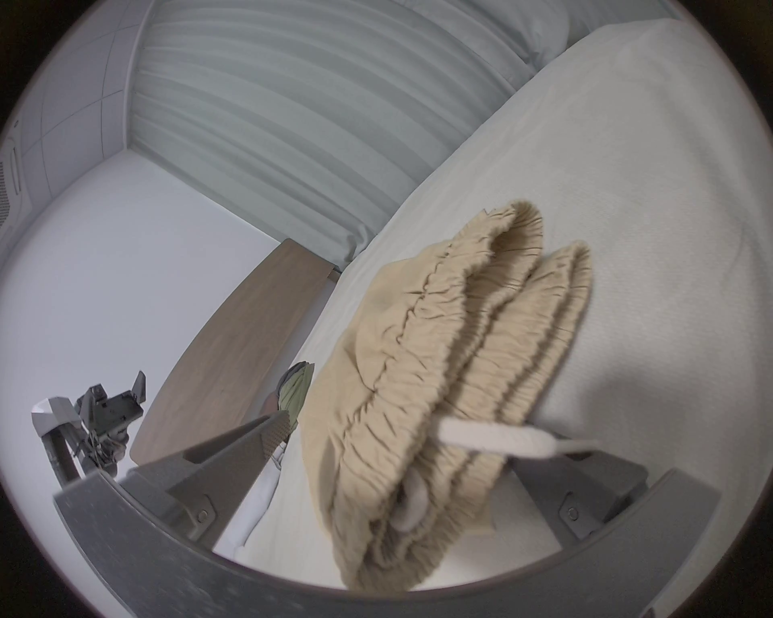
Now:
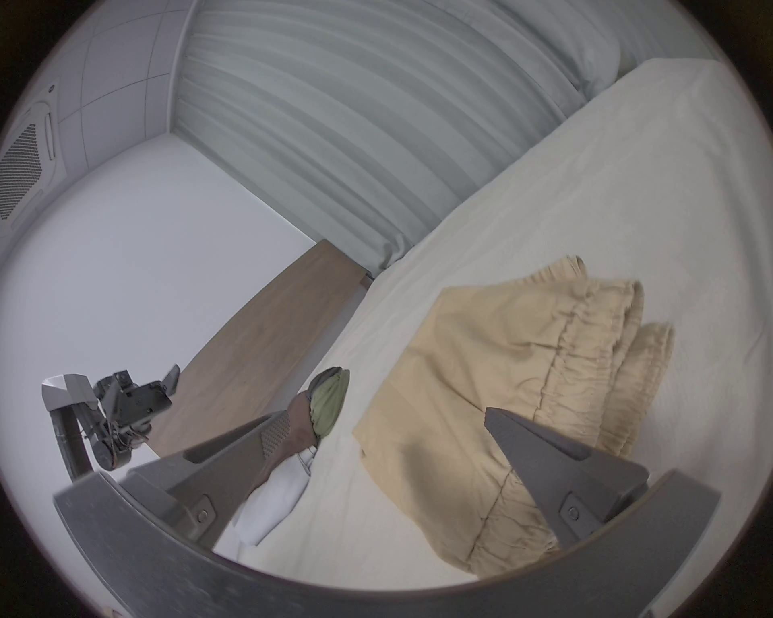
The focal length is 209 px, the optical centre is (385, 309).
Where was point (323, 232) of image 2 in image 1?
[286, 232]
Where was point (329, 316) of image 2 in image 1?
[300, 315]
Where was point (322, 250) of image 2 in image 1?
[287, 249]
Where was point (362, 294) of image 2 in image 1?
[331, 288]
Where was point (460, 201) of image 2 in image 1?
[418, 185]
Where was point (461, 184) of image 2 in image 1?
[417, 168]
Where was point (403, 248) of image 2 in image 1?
[367, 238]
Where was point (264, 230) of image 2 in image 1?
[228, 236]
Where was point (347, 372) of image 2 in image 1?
[312, 365]
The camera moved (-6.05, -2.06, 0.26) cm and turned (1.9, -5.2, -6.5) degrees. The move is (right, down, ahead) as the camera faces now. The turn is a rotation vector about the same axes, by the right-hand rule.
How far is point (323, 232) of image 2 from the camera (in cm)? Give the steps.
In image 1: (286, 232)
Lens distortion: too large to triangulate
Estimated depth ≈ 129.1 cm
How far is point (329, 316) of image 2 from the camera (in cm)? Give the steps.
In image 1: (300, 315)
Lens distortion: small
Without the rotation = (300, 315) rotated by (-1.9, 5.2, 6.5) degrees = (321, 313)
Parallax in x = 321 - 329 = -8 px, too small to triangulate
Estimated depth ≈ 115.1 cm
